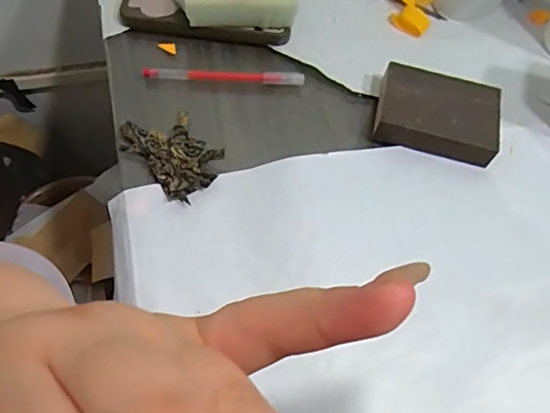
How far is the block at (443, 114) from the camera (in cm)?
45.1
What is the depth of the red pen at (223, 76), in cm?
47.4
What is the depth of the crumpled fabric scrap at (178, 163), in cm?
43.1
